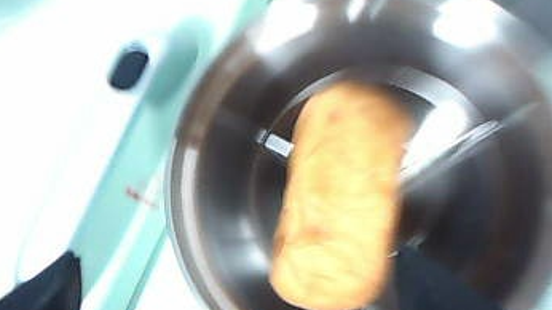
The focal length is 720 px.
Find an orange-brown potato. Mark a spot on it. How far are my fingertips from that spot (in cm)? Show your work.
Where the fingertips would meet: at (240, 274), depth ≈ 12.3 cm
Orange-brown potato: at (340, 203), depth ≈ 26.8 cm
Forward = object depth - fingertip depth = 26.8 - 12.3 = 14.5 cm
Right of the fingertips ≈ 3.9 cm
Down from the fingertips ≈ 0.8 cm
Total distance = √(forward² + right² + down²) = √(14.5² + 3.9² + 0.8²) = 15.0 cm
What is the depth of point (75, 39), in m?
0.36
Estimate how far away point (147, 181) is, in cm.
33.9
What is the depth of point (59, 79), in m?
0.36
